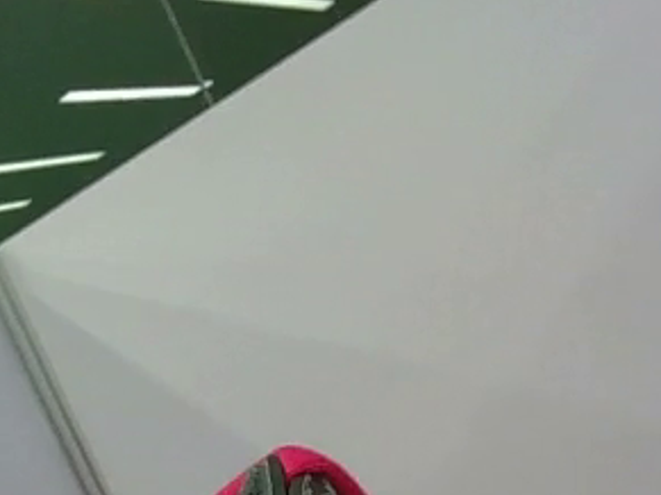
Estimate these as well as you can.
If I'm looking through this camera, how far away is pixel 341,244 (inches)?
39.6in
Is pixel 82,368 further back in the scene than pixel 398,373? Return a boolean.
true
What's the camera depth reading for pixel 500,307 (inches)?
36.8in
